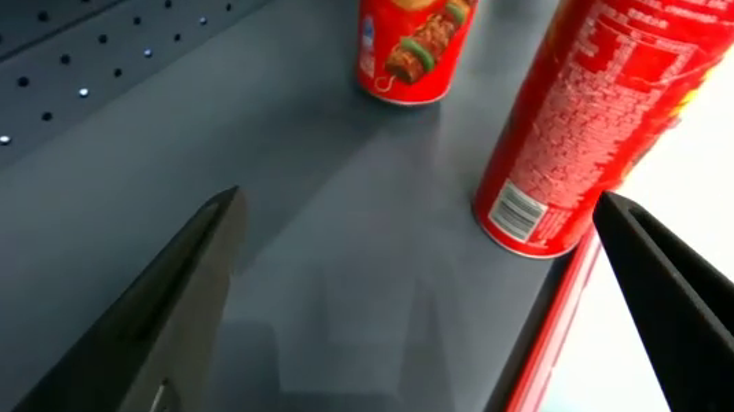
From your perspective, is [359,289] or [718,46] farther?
[359,289]

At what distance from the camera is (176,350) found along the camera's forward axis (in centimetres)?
8.3

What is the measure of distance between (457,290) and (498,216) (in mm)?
46

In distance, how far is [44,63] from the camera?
0.268 metres

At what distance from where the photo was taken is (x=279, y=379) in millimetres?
204

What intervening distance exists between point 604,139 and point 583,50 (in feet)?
0.125

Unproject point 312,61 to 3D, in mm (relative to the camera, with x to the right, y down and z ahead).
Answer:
(-40, -109, 348)

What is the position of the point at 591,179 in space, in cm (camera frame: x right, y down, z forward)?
(10.2, -1.2, 20.0)

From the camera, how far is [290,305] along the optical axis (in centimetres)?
22.6

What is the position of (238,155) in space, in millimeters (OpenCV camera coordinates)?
(-79, -31, 286)

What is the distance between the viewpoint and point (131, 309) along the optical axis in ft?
0.269

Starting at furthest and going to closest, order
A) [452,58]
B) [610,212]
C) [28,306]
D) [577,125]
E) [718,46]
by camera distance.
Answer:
[452,58] > [28,306] > [577,125] > [718,46] > [610,212]

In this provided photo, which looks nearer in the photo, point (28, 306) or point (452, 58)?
point (28, 306)

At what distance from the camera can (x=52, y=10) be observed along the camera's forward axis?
260 mm

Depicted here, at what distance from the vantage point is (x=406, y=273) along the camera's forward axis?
0.783 feet

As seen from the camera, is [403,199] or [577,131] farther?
[403,199]

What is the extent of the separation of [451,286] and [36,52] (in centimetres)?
26.1

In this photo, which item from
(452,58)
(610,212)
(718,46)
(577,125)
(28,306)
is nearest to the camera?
(610,212)

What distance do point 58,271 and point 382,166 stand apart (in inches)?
7.16

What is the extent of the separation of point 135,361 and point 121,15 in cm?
28.8

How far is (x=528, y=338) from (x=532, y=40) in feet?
0.885

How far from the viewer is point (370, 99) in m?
0.323

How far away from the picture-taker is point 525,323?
0.224 m
